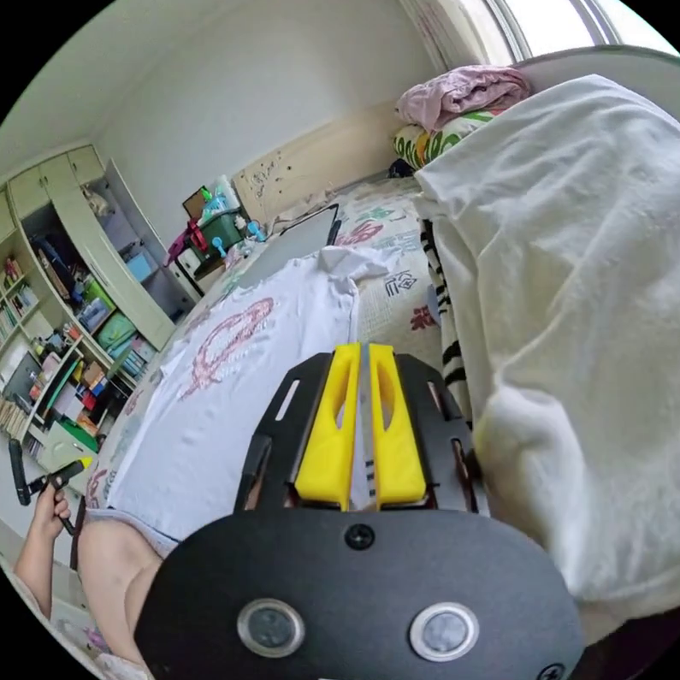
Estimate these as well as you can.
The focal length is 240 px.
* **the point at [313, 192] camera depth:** 2295 millimeters
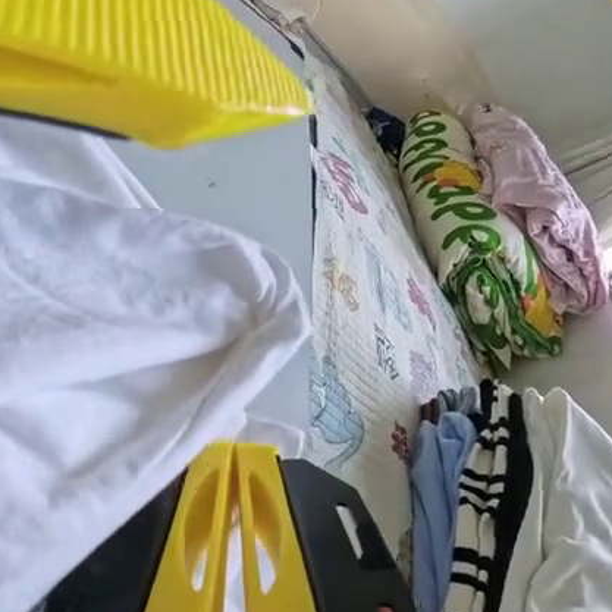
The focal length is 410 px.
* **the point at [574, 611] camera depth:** 319 millimeters
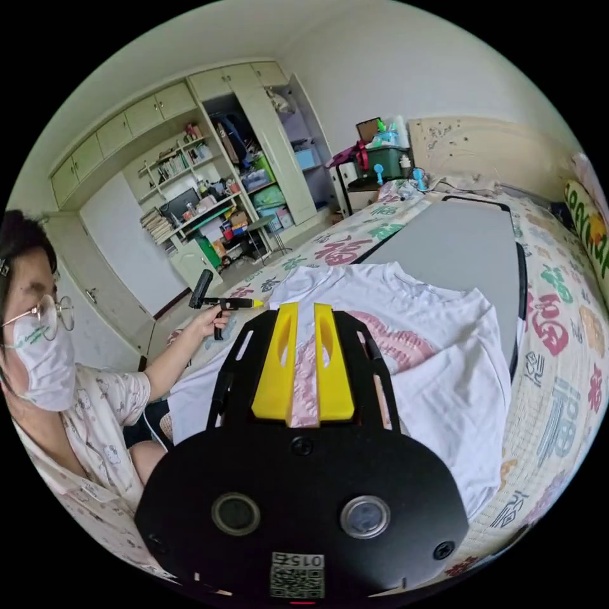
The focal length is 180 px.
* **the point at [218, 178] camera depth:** 2459 millimeters
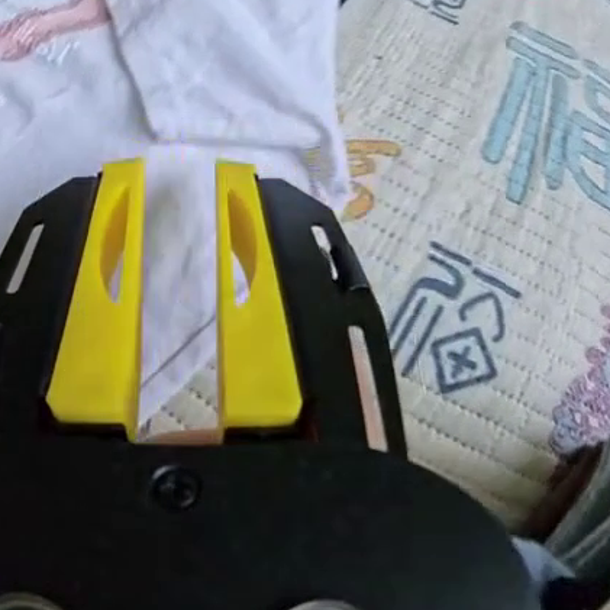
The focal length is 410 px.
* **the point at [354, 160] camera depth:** 264 millimeters
